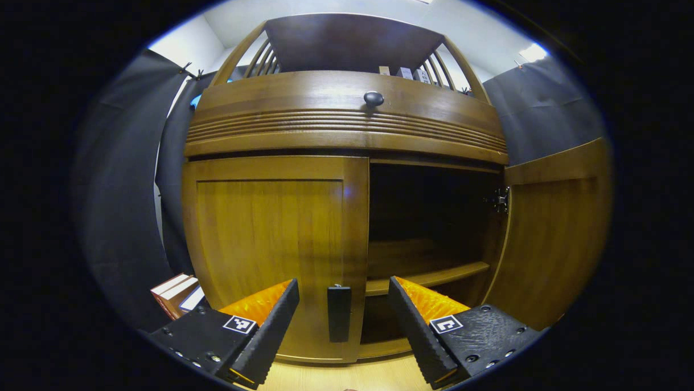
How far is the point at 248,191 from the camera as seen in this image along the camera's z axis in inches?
7.95

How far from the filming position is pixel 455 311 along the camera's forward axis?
0.241 feet

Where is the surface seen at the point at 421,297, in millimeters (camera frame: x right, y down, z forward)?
(52, 80, 101)

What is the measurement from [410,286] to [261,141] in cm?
23.0

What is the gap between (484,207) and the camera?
0.940 ft

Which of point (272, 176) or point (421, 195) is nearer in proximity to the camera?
point (272, 176)

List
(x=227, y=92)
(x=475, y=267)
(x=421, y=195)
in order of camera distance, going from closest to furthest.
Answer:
(x=227, y=92)
(x=475, y=267)
(x=421, y=195)

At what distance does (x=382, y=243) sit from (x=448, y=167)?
303mm

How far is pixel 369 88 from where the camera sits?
0.214 m

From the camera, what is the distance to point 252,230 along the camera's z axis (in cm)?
20.8

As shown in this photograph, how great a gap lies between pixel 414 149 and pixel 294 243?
0.206 metres

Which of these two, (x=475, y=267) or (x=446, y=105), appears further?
(x=475, y=267)

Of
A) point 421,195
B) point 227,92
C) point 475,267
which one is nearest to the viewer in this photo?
point 227,92

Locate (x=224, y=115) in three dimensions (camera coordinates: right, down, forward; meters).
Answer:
(-0.171, -0.128, 0.188)

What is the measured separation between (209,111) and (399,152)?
0.283 meters

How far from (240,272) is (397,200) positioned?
0.458 m

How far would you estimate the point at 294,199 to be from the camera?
21.1 centimetres

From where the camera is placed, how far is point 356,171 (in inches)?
8.52

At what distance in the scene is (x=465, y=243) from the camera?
333mm

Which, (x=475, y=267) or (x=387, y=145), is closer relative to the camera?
(x=387, y=145)

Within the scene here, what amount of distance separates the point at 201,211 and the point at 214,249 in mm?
66

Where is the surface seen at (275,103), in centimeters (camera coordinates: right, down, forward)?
(-9.4, -13.8, 19.9)

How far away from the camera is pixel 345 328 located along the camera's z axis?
0.652 ft
